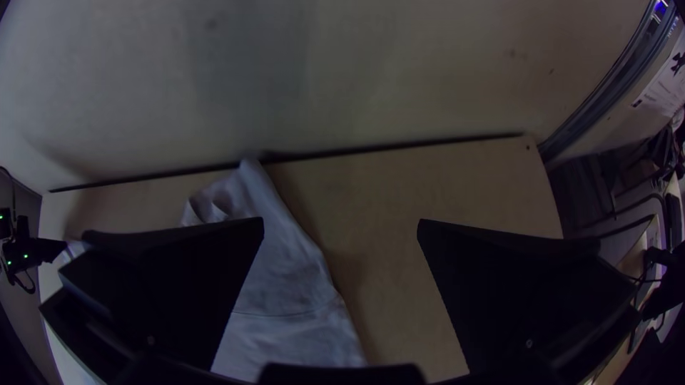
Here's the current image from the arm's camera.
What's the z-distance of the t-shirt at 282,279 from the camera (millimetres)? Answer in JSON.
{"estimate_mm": 236}
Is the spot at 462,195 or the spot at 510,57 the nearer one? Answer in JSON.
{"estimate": "spot at 510,57"}
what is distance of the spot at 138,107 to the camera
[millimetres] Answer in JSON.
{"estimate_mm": 187}
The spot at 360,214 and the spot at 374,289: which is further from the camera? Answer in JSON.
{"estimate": "spot at 360,214"}
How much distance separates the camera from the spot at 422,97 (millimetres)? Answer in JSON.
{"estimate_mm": 235}
